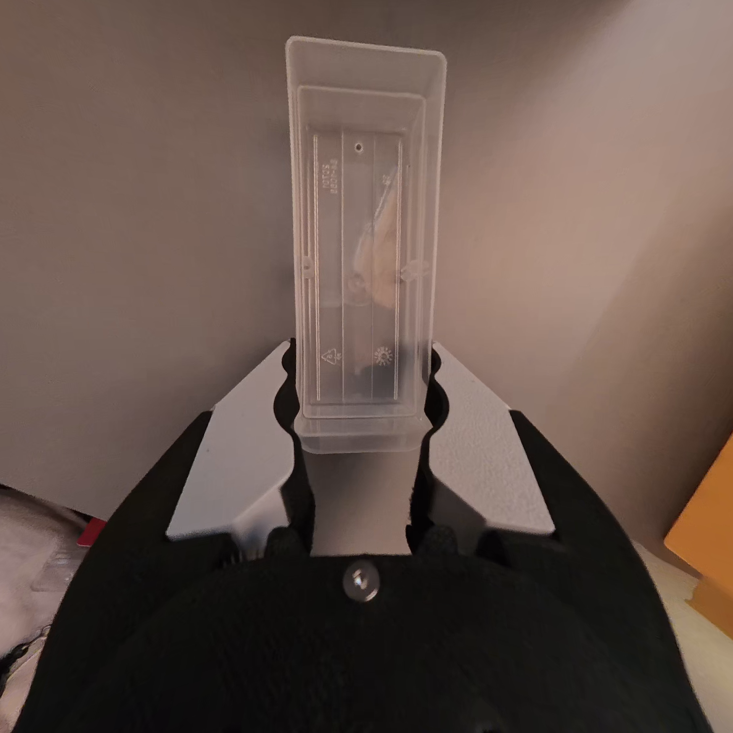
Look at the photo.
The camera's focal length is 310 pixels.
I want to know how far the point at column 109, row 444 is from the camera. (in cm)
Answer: 15.3 centimeters
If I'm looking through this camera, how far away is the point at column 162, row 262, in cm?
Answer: 14.5 centimeters
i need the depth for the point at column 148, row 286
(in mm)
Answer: 146 millimeters
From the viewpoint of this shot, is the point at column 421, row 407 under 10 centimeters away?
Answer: No
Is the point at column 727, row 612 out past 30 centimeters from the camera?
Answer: No
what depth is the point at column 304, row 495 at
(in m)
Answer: 0.080 meters
